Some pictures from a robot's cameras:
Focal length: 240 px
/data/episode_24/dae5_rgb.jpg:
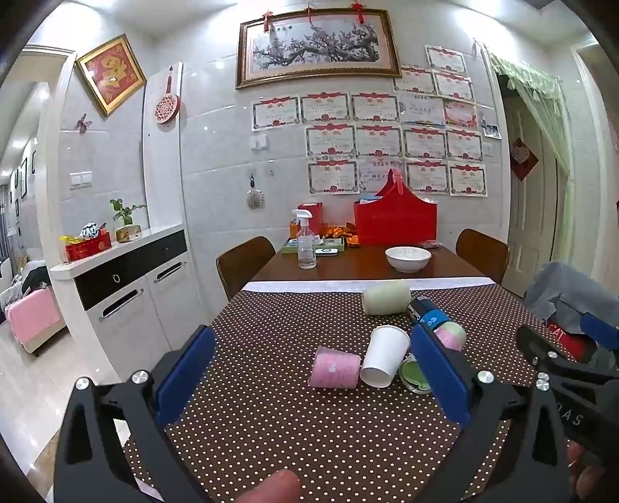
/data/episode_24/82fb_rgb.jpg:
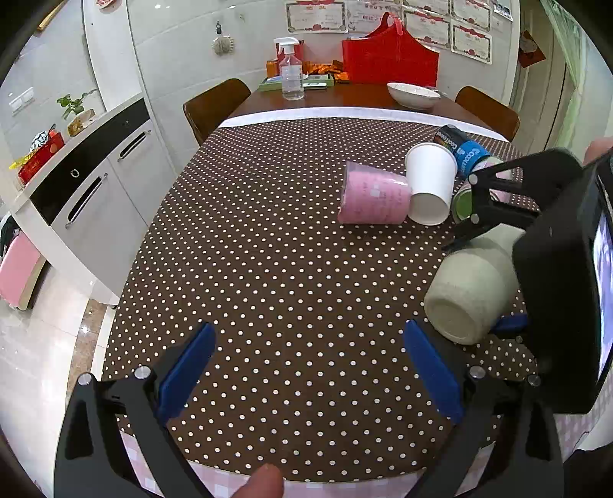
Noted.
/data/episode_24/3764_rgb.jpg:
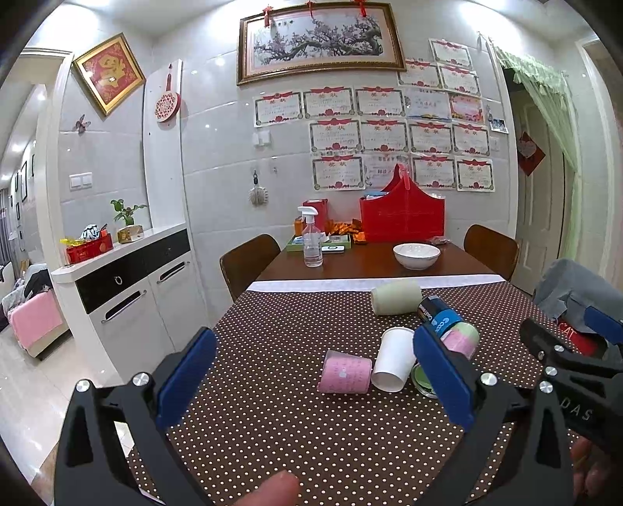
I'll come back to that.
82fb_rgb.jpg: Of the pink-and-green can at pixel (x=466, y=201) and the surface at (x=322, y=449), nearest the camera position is the surface at (x=322, y=449).
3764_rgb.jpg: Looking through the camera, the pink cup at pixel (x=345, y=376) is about 0.306 meters away.
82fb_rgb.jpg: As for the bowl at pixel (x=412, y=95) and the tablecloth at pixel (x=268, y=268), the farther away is the bowl.
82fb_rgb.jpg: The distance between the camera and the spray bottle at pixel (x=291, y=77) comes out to 0.558 meters.
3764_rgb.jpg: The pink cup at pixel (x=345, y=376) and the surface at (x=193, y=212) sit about 1.447 meters from each other.
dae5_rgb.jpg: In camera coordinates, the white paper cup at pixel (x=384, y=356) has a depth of 0.331 meters.
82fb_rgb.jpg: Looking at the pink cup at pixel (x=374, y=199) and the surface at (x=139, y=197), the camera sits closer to the pink cup at pixel (x=374, y=199).
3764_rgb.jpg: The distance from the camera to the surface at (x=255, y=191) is 1.309 meters.
